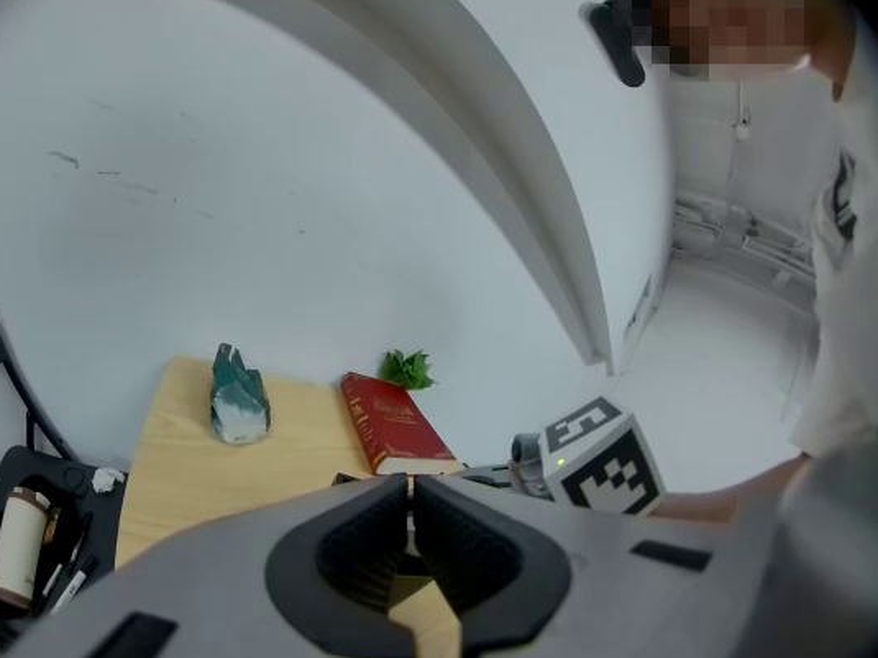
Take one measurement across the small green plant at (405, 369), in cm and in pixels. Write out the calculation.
Real span ≈ 13.6 cm
Edges: (381, 368), (427, 371)
Span in pixels = √((427 - 381)² + (371 - 368)²) = 46 px
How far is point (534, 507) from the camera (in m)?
0.068
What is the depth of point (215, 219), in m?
0.321
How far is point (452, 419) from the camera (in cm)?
98.5
